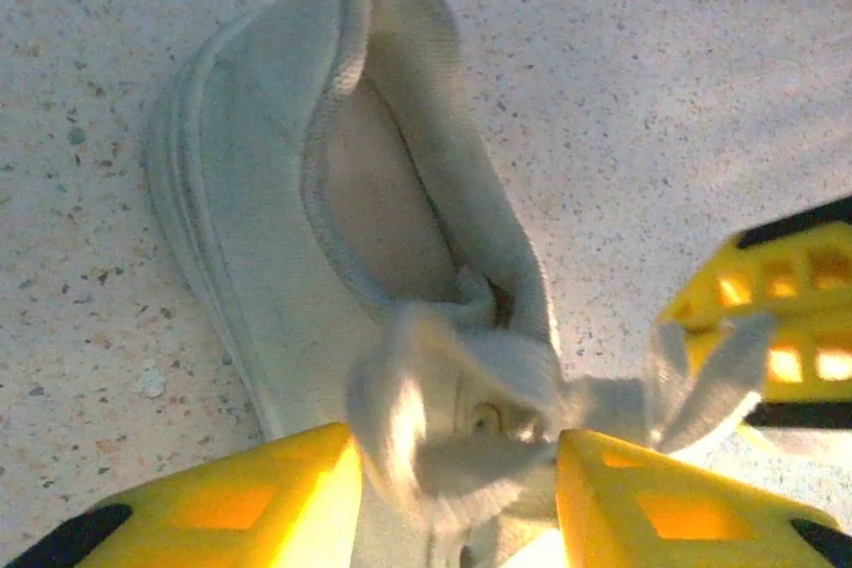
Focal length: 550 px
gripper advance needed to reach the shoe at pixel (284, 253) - 3.2 cm
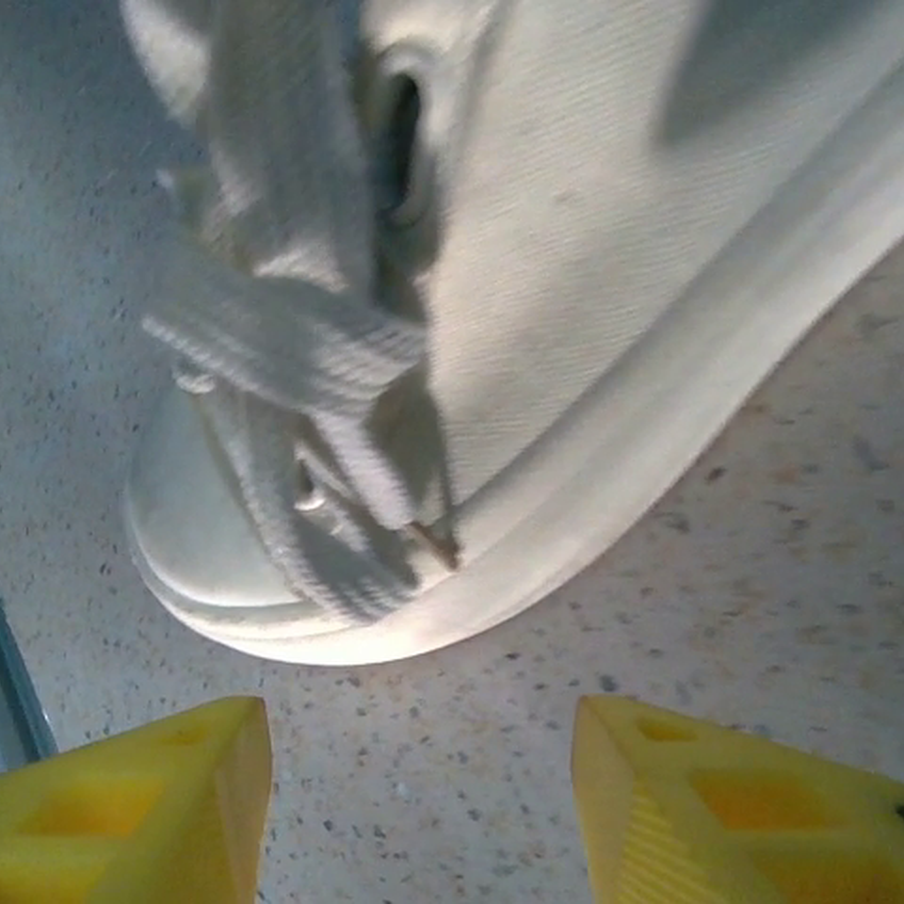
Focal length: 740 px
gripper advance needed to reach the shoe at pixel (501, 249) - 3.9 cm
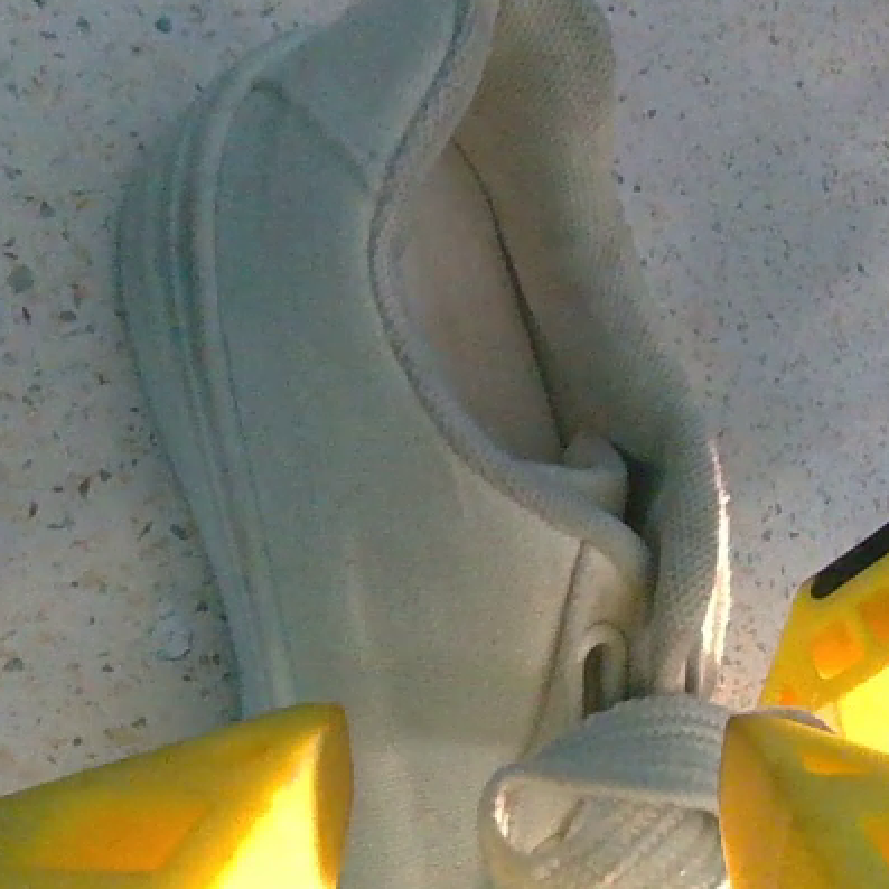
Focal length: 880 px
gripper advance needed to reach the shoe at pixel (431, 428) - 3.6 cm
